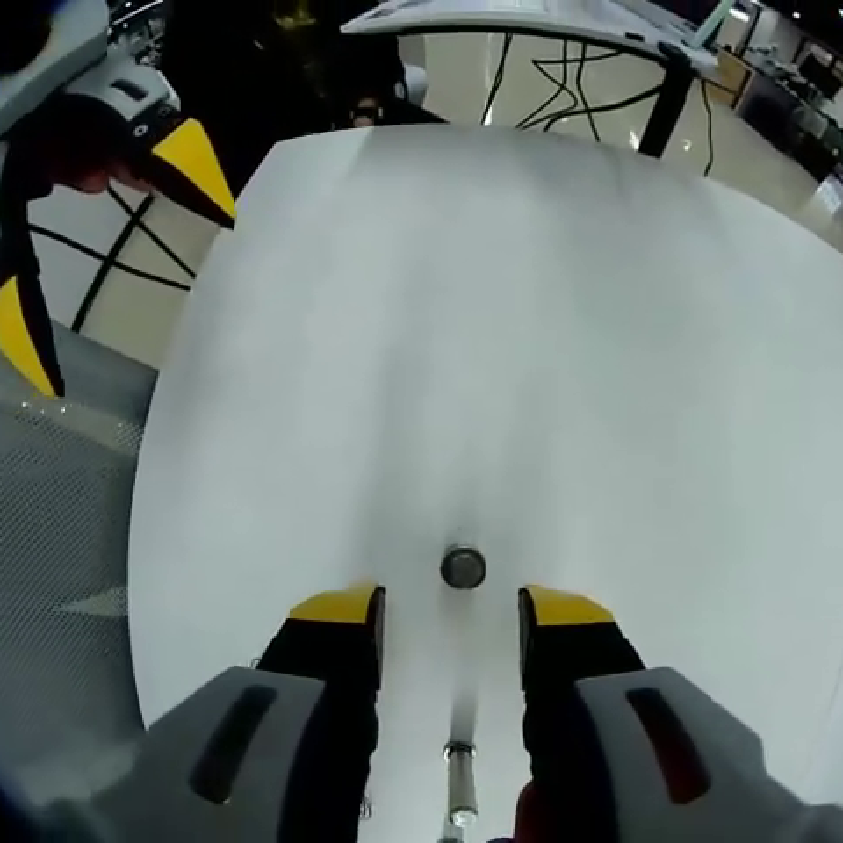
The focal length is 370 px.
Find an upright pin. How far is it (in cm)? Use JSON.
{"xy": [462, 568], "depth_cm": 11.3}
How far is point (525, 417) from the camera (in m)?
0.188
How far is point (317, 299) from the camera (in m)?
0.210
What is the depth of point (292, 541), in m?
0.171
